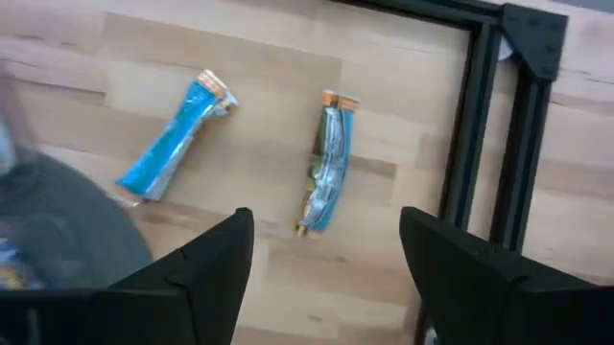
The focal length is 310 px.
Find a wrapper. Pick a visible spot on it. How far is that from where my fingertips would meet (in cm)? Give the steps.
Where the fingertips would meet: pixel (335, 224), depth ≈ 10.9 cm
Wrapper: pixel (209, 101), depth ≈ 26.9 cm
Forward = object depth - fingertip depth = 26.9 - 10.9 = 16.0 cm
Right of the fingertips ≈ -9.3 cm
Down from the fingertips ≈ -7.9 cm
Distance = √(forward² + right² + down²) = √(16.0² + (-9.3)² + (-7.9)²) = 20.1 cm
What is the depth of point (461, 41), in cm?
29.6
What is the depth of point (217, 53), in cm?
29.0
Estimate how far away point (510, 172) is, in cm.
28.8
